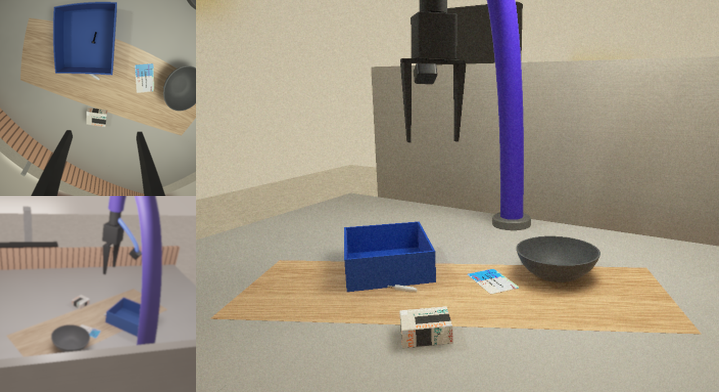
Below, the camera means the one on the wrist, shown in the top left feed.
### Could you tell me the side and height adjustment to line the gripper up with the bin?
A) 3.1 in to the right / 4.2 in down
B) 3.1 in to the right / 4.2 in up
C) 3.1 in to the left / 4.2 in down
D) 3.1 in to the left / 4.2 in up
D

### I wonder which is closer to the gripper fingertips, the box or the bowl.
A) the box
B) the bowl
A

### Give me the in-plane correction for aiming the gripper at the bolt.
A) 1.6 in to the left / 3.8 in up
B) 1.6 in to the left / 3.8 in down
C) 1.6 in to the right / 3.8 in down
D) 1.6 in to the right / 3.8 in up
A

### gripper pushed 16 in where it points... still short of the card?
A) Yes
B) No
B

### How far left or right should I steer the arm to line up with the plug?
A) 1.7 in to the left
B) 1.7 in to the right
A

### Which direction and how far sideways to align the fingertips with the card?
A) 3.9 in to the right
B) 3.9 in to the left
A

